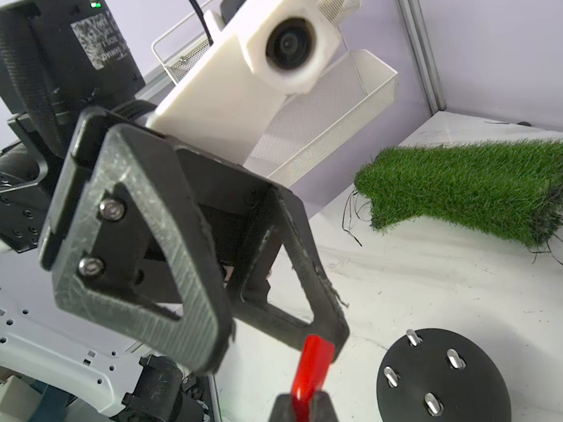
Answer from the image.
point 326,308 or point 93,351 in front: point 326,308
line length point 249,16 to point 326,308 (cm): 10.4
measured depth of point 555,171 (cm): 44.6
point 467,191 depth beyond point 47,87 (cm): 29.2
